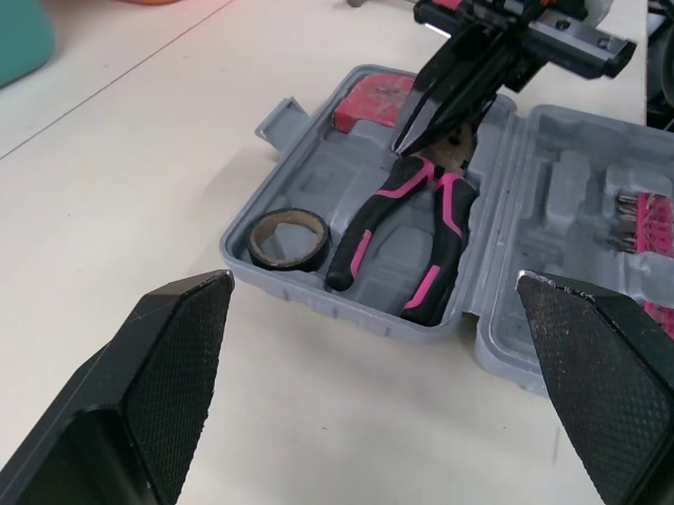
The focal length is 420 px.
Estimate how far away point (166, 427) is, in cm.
6.6
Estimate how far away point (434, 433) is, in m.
0.165
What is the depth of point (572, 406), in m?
0.079
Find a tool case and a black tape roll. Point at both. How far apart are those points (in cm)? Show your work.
Tool case: pixel (549, 170), depth ≈ 25.1 cm
Black tape roll: pixel (265, 225), depth ≈ 22.0 cm
Offset in the image plane ≈ 17.2 cm
Depth offset = 25.1 − 22.0 = 3.1 cm
Total distance = √(offset in the image plane² + depth offset²) = √(17.2² + 3.1²) = 17.5 cm
